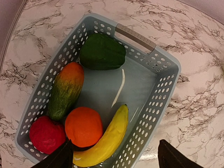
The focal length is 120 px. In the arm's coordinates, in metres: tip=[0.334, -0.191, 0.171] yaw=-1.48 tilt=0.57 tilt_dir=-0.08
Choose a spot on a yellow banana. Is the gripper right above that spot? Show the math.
Yellow banana: at (106, 140)
Going straight down, the gripper lands at: (108, 125)
Offset right in the picture: about -0.003 m
Offset up in the picture: about -0.026 m
Picture right, in the arm's axes = (cos(yaw), sin(yaw)) = (cos(-1.48), sin(-1.48)) = (0.091, -0.996)
Picture up, in the arm's axes = (-sin(yaw), cos(yaw)) = (0.996, 0.091)
Move = offset right * picture right + offset up * picture up = -0.003 * (0.091, -0.996) + (-0.026) * (0.996, 0.091) = (-0.026, 0.001) m
Target = tip + move = (0.334, -0.191) + (-0.026, 0.001) = (0.308, -0.190) m
Distance to move = sqrt((-0.026)^2 + 0.001^2) = 0.026 m
Lined up (within 0.02 m)? 0.026 >= 0.02, so no
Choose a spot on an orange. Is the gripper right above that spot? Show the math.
Orange: at (83, 127)
Going straight down, the gripper lands at: (108, 125)
Offset right in the picture: about -0.042 m
Offset up in the picture: about -0.001 m
Picture right, in the arm's axes = (cos(yaw), sin(yaw)) = (cos(-1.48), sin(-1.48)) = (0.091, -0.996)
Picture up, in the arm's axes = (-sin(yaw), cos(yaw)) = (0.996, 0.091)
Move = offset right * picture right + offset up * picture up = -0.042 * (0.091, -0.996) + (-0.001) * (0.996, 0.091) = (-0.005, 0.042) m
Target = tip + move = (0.334, -0.191) + (-0.005, 0.042) = (0.329, -0.149) m
Distance to move = sqrt((-0.005)^2 + 0.042^2) = 0.042 m
Lined up (within 0.02 m)? 0.042 >= 0.02, so no
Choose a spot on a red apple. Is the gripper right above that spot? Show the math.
Red apple: at (46, 134)
Going straight down, the gripper lands at: (108, 125)
Offset right in the picture: about -0.111 m
Offset up in the picture: about -0.019 m
Picture right, in the arm's axes = (cos(yaw), sin(yaw)) = (cos(-1.48), sin(-1.48)) = (0.091, -0.996)
Picture up, in the arm's axes = (-sin(yaw), cos(yaw)) = (0.996, 0.091)
Move = offset right * picture right + offset up * picture up = -0.111 * (0.091, -0.996) + (-0.019) * (0.996, 0.091) = (-0.029, 0.109) m
Target = tip + move = (0.334, -0.191) + (-0.029, 0.109) = (0.305, -0.082) m
Distance to move = sqrt((-0.029)^2 + 0.109^2) = 0.113 m
Lined up (within 0.02 m)? 0.113 >= 0.02, so no
